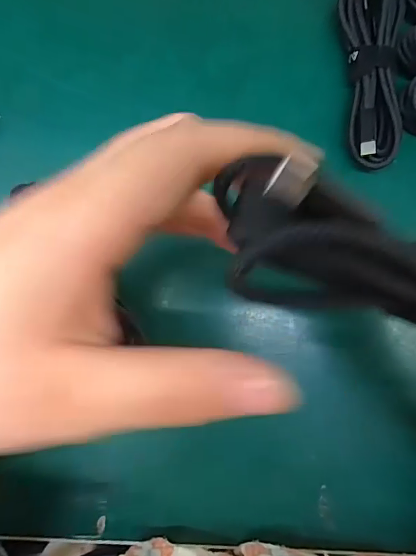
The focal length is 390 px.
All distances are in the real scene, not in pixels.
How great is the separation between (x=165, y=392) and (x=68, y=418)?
2.2cm

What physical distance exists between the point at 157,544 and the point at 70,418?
15.6 cm

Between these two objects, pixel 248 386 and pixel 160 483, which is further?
pixel 160 483

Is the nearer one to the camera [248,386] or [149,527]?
[248,386]

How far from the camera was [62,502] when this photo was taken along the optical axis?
233mm

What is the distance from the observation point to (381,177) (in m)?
0.240

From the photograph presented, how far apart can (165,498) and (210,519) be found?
0.092 feet

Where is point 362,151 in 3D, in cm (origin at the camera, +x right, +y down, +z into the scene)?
(8.8, -7.2, 21.8)

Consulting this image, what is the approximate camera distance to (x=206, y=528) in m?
0.224

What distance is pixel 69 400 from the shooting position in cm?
9.0

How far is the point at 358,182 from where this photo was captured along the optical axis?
0.783 feet

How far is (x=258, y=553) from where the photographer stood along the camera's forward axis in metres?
0.198

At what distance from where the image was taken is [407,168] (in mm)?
240

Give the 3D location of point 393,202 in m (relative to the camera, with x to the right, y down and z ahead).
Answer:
(0.118, -0.048, 0.244)

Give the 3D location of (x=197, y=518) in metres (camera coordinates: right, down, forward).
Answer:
(-0.006, 0.138, 0.227)

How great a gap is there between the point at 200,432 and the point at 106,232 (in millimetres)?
188

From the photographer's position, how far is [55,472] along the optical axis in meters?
0.236

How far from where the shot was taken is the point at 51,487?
23.3 cm

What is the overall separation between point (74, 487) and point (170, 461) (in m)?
0.060

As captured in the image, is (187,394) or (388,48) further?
(388,48)
